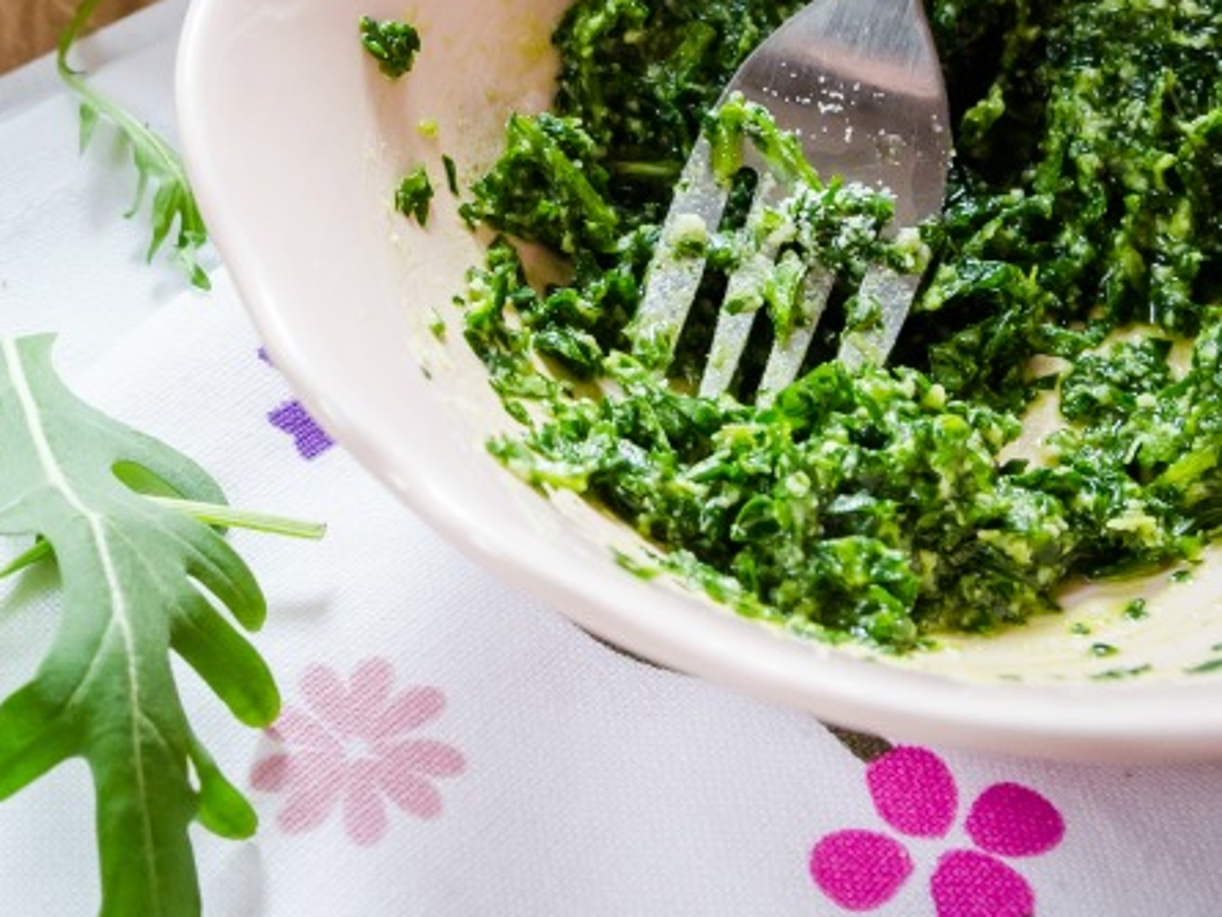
What is the distance between the camera and the green arugula sprig located at x=105, y=635? I need it in millimeters. 302
What's the camera depth reading for the fork tine located at x=679, y=256? I need it in millimeters. 318
